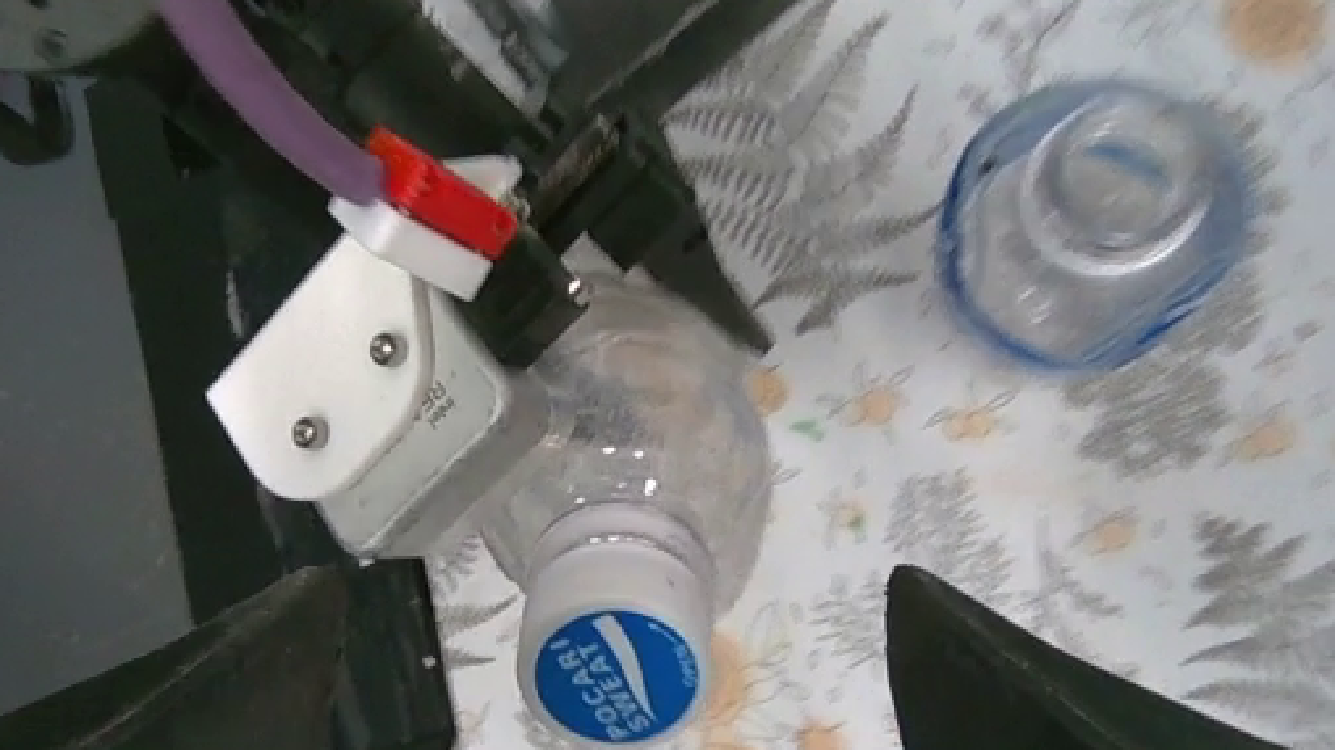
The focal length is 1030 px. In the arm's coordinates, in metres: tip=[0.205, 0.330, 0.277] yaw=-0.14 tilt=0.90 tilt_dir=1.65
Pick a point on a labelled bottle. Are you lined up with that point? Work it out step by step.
Labelled bottle: pixel (630, 515)
Where the gripper would land if lowered straight down: (613, 592)
Error right in the picture: about -0.004 m
Error up in the picture: about 0.011 m
Picture right, in the arm's axes = (cos(yaw), sin(yaw)) = (cos(-0.14), sin(-0.14)) = (0.990, -0.140)
Picture up, in the arm's axes = (-sin(yaw), cos(yaw)) = (0.140, 0.990)
Move = error right * picture right + error up * picture up = -0.004 * (0.990, -0.140) + 0.011 * (0.140, 0.990) = (-0.002, 0.011) m
Target = tip + move = (0.205, 0.330) + (-0.002, 0.011) = (0.203, 0.341) m
Distance to move = sqrt((-0.002)^2 + 0.011^2) = 0.011 m
Lined up (within 0.02 m)? 0.011 < 0.02, so yes
